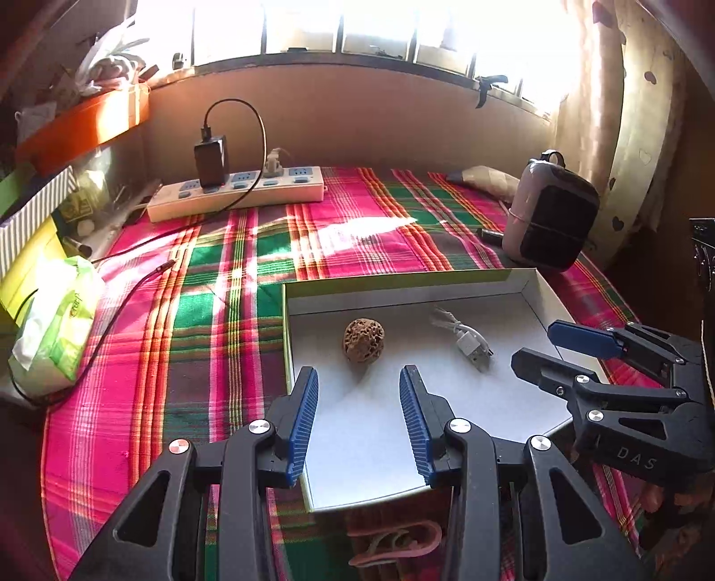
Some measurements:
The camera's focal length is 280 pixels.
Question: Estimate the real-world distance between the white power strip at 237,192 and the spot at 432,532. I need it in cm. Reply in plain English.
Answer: ~38.3 centimetres

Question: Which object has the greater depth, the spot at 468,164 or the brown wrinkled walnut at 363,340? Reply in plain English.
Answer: The spot at 468,164, I'd say.

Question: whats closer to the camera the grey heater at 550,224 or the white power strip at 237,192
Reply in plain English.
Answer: The grey heater.

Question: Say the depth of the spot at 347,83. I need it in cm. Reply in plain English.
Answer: Estimated at 38.7 centimetres.

